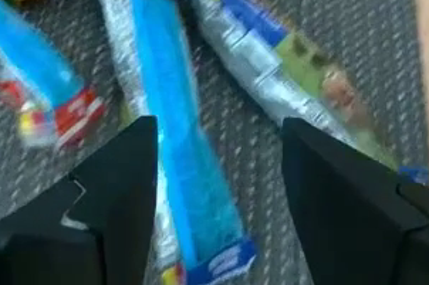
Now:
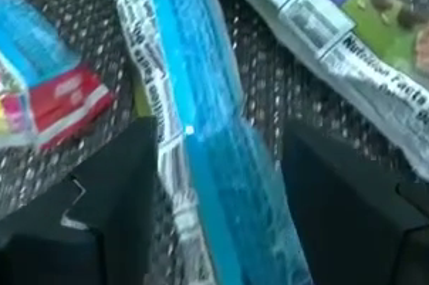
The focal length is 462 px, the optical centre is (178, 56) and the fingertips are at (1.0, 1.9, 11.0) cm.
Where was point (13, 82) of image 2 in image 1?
[40, 102]
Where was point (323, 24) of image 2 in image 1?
[259, 61]
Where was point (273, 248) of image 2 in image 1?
[213, 219]
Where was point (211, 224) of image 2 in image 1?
[175, 204]
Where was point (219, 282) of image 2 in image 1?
[180, 242]
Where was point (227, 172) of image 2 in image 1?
[187, 167]
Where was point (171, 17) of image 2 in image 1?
[150, 55]
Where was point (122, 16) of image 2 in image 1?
[113, 49]
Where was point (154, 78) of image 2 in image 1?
[135, 97]
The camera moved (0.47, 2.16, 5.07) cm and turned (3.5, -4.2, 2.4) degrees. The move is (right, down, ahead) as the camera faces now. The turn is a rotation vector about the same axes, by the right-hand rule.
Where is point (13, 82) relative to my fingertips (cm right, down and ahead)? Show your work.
In image 1: (40, 102)
Lens distortion: small
Corrected for the turn = (40, 102) rotated by (-3.5, 4.2, -2.4) degrees = (78, 135)
Parallax in x = 78 - 13 = 65 px
Pixels from centre = 78 - 178 = -100 px
Depth = (focal length * move right - pixels from centre * move ahead) / parallax = (462 * 0.47 - (-100) * 5.07) / 65 = (217.14 - (-507)) / 65 = 724.14 / 65 = 11.1 cm
Right of the camera = (x - centre x) * depth / focal length = (13 - 178) * 11.1 / 462 = -4.0 cm
Down from the camera = (y - centre y) * depth / focal length = (82 - 56) * 11.1 / 462 = 0.6 cm
Offset = (right, down, depth) - fingertips = (-4.0, 0.6, 11.1) - (1.0, 1.9, 11.0) = (-5.0, -1.3, 0.1) cm
Between the fingers? maybe
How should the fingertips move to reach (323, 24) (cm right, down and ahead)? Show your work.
In image 1: (259, 61)
Lens distortion: small
Corrected for the turn = (259, 61) rotated by (-3.5, 4.2, -2.4) degrees = (295, 85)
Parallax in y = 85 - 24 = 61 px
Pixels from centre = 85 - 56 = 29 px
Depth = (focal length * move down - pixels from centre * move ahead) / parallax = (462 * 2.16 - 29 * 5.07) / 61 = (997.92 - 147.03) / 61 = 850.89 / 61 = 13.9 cm
Right of the camera = (x - centre x) * depth / focal length = (323 - 178) * 13.9 / 462 = 4.4 cm
Down from the camera = (y - centre y) * depth / focal length = (24 - 56) * 13.9 / 462 = -1.0 cm
Offset = (right, down, depth) - fingertips = (4.4, -1.0, 13.9) - (1.0, 1.9, 11.0) = (3.4, -2.9, 2.9) cm
Between the fingers? no
